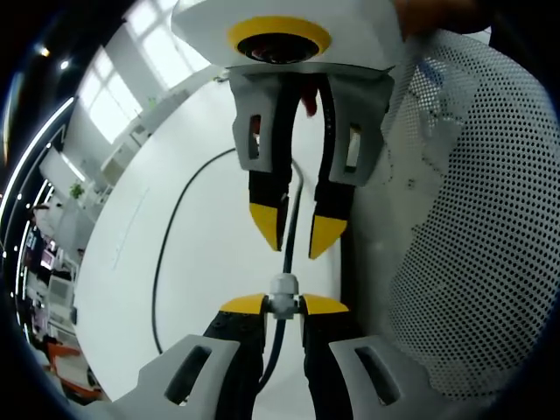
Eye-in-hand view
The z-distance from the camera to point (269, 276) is 22 centimetres.
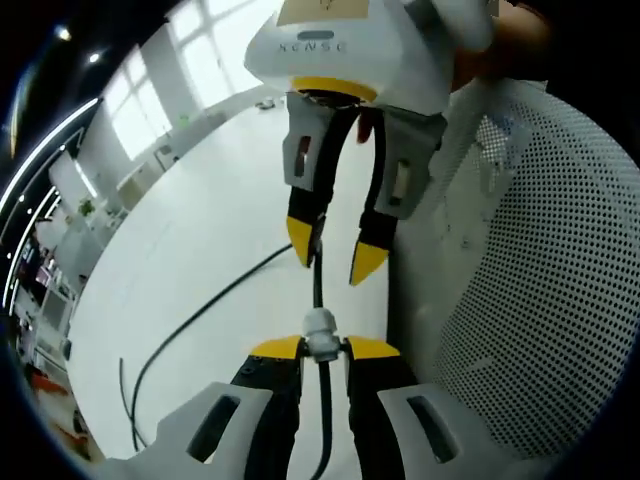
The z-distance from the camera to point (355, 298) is 24 centimetres.
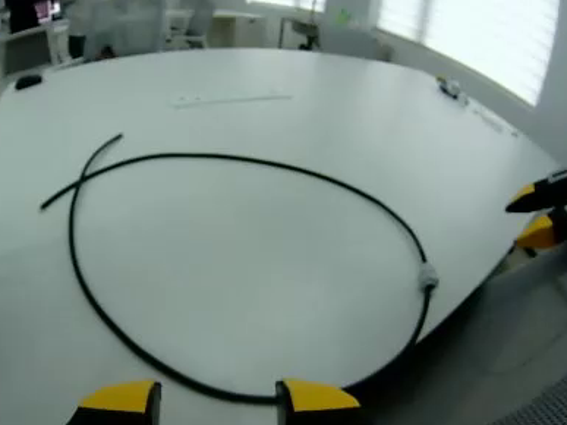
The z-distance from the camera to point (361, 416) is 8 centimetres.
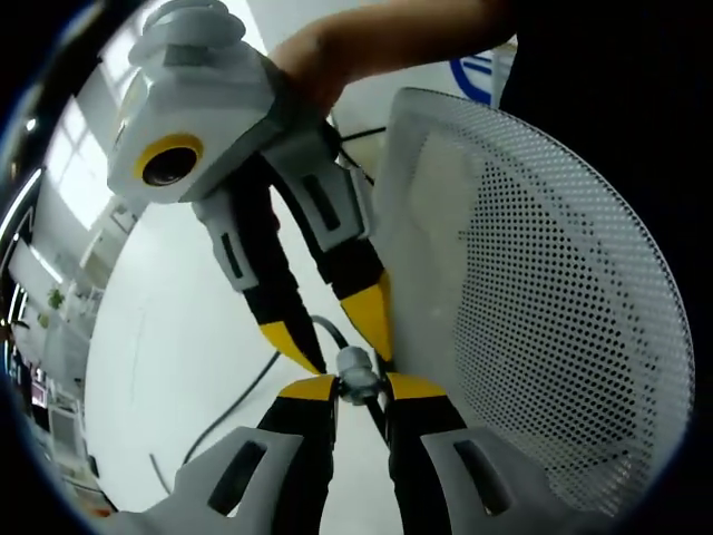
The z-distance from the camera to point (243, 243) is 11 centimetres.
